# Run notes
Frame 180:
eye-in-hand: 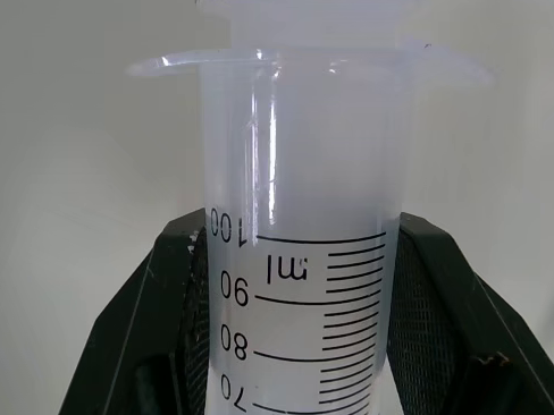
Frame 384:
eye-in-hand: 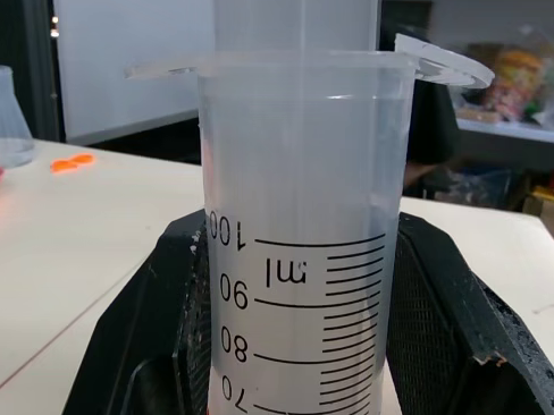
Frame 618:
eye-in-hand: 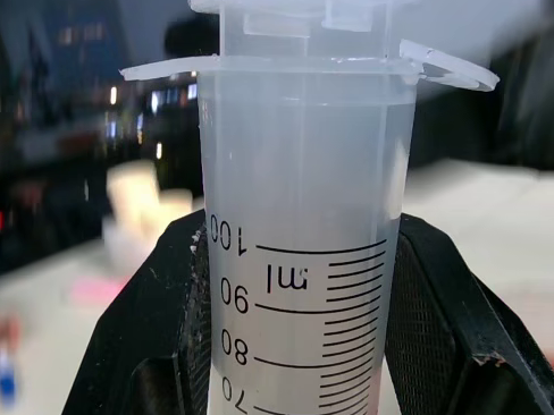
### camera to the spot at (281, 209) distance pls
69mm.

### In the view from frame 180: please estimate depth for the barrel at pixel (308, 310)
76mm.

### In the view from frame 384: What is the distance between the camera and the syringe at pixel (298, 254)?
75mm.

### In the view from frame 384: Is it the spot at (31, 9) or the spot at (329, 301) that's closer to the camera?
The spot at (329, 301).

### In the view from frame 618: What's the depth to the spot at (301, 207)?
69mm.

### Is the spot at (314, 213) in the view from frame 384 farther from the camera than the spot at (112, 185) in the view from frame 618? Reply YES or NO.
NO.

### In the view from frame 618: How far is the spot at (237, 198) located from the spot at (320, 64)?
24mm.

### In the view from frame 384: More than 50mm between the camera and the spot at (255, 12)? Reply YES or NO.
YES.

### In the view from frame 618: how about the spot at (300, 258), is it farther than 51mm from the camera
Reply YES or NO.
YES.

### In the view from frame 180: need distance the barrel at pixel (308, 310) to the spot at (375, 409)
32mm.

